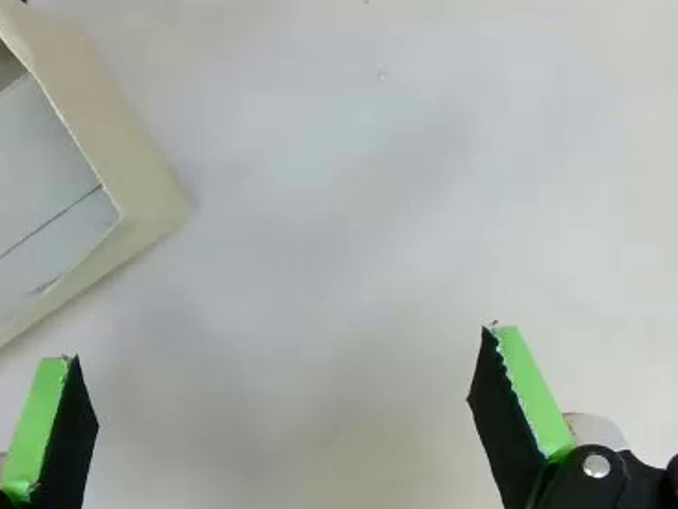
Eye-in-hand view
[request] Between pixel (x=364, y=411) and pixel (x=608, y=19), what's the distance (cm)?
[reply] ~17.3 centimeters.
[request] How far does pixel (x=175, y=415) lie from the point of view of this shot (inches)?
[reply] ~9.4 inches.
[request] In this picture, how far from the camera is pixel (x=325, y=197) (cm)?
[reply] ~23.6 centimeters.
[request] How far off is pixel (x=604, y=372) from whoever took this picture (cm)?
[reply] ~24.0 centimeters.
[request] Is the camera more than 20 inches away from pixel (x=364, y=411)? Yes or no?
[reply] No.
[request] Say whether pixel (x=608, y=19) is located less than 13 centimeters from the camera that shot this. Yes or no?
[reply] No.
